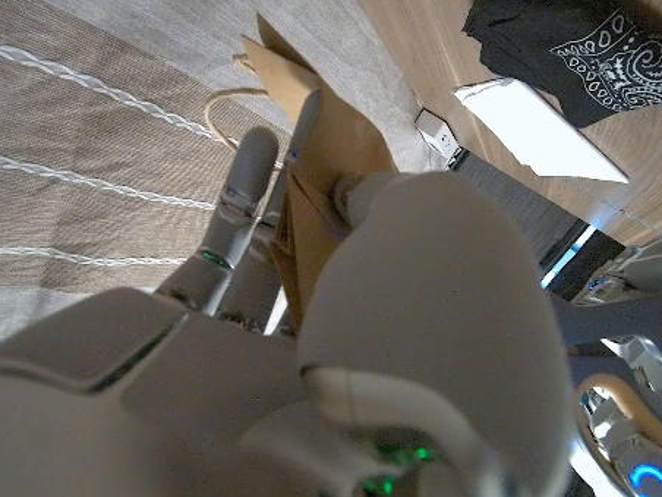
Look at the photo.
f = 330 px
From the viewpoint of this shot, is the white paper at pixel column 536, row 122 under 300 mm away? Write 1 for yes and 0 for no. 0
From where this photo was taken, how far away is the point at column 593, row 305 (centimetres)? 17.5 cm.
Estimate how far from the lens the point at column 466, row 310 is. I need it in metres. 0.053 m.
